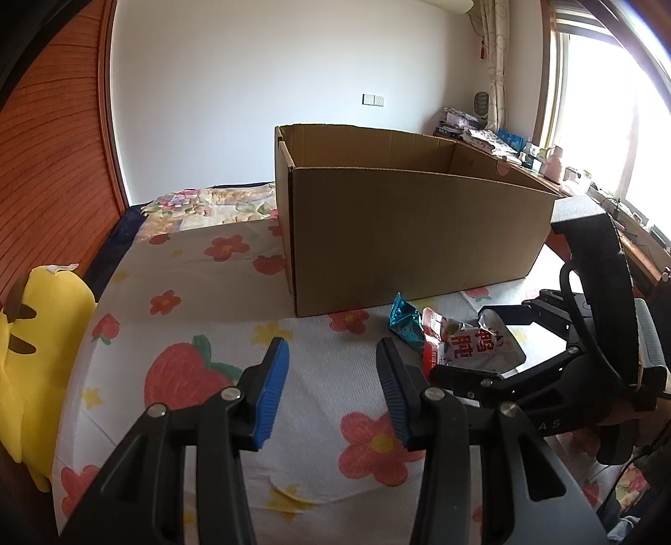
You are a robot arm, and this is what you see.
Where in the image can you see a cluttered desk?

(503, 143)

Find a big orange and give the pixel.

Not in this picture

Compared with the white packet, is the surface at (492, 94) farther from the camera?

Yes

